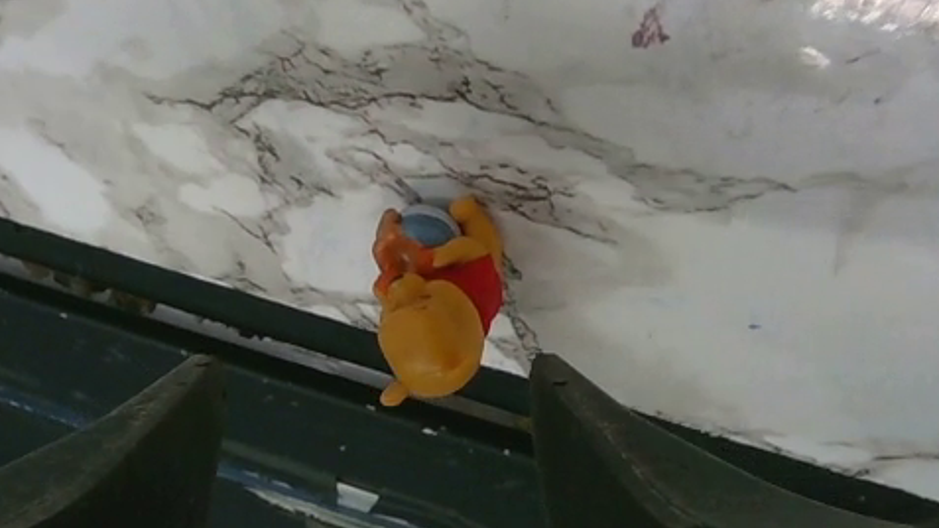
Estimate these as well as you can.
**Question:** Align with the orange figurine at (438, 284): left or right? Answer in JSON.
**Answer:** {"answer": "right"}

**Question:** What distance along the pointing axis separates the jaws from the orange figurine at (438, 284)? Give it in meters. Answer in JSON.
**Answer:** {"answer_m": 0.028}

